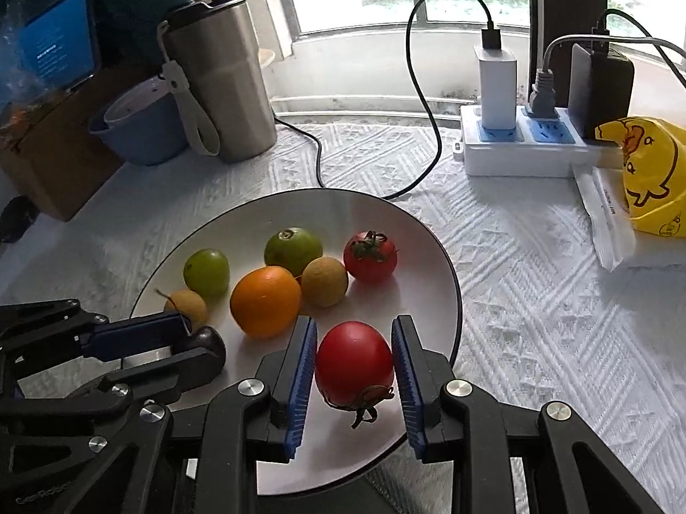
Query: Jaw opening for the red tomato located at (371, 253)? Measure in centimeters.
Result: 2.7cm
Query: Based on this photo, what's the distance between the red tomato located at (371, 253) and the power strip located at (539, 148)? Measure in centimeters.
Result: 15.0cm
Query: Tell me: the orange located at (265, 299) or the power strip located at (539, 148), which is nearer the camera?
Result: the orange
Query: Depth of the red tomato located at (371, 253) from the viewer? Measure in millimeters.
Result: 163mm
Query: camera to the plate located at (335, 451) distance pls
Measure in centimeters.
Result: 11.1cm
